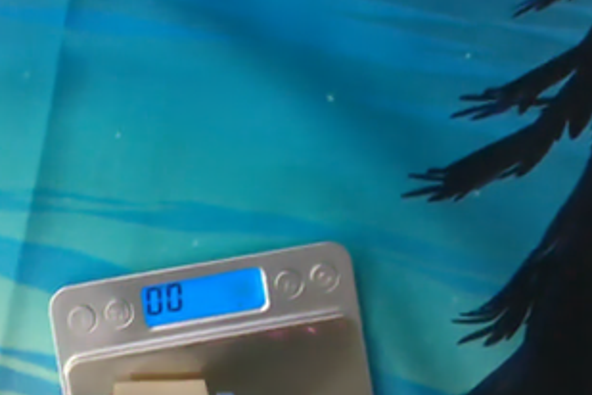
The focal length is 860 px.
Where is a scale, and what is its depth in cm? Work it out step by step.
Location: (244, 323)
Endpoints: (63, 390), (362, 342)
Apparent size = sqrt((362 - 63)**2 + (390 - 342)**2) = 303 px
Physical size ~ 10.3 cm
Depth = focal length * physical size / apparent size = 860 * 10.3 / 303 = 29.2 cm
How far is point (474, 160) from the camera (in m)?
0.31
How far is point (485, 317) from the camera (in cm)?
31.0
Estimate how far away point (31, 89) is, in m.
0.30
